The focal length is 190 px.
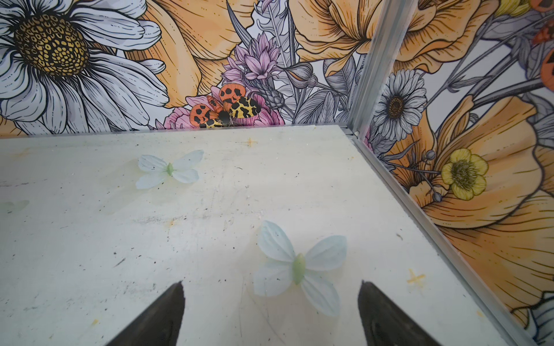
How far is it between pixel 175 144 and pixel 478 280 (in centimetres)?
49.9

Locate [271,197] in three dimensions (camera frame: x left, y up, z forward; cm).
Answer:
(0.1, -1.9, 27.7)

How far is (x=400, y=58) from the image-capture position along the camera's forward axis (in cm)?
35.7

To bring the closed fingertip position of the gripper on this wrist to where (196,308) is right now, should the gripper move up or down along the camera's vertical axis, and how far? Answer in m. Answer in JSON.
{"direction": "down", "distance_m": 0.057}

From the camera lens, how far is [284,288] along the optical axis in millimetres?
193

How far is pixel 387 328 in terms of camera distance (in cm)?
6.9

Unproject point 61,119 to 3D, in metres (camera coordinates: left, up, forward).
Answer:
(0.416, 0.119, 0.383)

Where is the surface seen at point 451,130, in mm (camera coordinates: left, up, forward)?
(-261, 72, 281)

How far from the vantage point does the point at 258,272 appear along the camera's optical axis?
0.667 ft

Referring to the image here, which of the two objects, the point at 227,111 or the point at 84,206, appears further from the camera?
the point at 227,111

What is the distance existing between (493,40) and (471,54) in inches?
0.87

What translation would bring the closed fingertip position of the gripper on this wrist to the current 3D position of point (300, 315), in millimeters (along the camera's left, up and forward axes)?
(-28, -62, 83)

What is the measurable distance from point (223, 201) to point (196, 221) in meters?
0.042

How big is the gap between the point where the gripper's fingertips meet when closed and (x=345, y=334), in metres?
0.124

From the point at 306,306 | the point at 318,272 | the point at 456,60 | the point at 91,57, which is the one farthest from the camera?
the point at 91,57

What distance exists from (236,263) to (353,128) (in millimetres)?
411

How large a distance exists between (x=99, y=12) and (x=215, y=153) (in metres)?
0.257

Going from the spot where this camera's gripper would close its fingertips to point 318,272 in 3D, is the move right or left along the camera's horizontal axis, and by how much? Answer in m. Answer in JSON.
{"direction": "right", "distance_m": 0.050}

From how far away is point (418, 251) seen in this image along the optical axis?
22.8 centimetres

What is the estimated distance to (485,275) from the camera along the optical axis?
0.252 m

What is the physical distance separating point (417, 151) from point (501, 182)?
119 mm

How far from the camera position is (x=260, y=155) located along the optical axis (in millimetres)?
346

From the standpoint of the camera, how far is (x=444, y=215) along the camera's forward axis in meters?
0.298

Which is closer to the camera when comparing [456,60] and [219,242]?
[219,242]

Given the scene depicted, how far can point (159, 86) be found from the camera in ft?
1.223

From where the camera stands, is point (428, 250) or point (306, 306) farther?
point (428, 250)

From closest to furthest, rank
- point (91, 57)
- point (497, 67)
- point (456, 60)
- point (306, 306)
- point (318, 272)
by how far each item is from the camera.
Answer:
1. point (306, 306)
2. point (318, 272)
3. point (497, 67)
4. point (456, 60)
5. point (91, 57)
